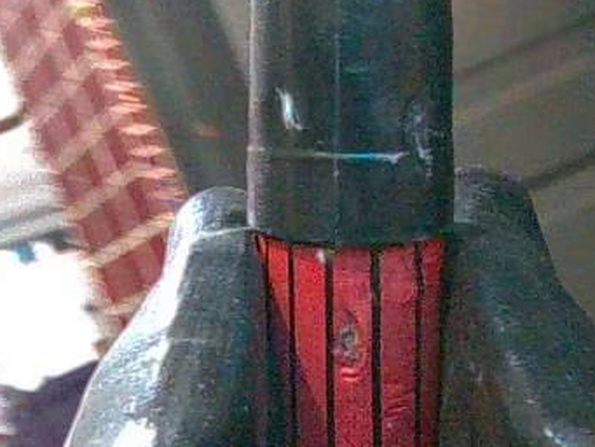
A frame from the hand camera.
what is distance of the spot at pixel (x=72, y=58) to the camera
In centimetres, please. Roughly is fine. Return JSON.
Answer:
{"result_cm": 73}
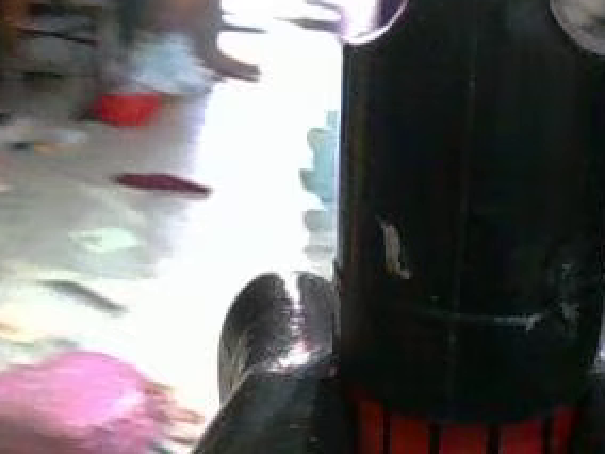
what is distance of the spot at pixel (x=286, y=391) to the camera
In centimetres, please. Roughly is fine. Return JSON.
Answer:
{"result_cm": 7}
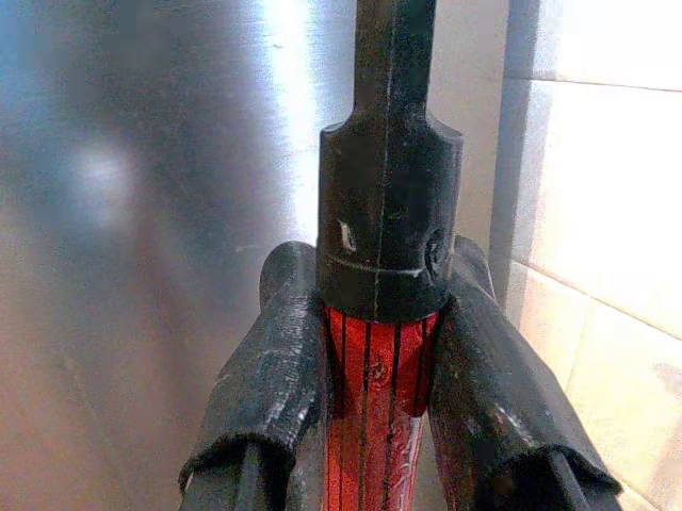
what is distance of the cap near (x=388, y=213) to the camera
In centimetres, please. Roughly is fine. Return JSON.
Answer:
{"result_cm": 6}
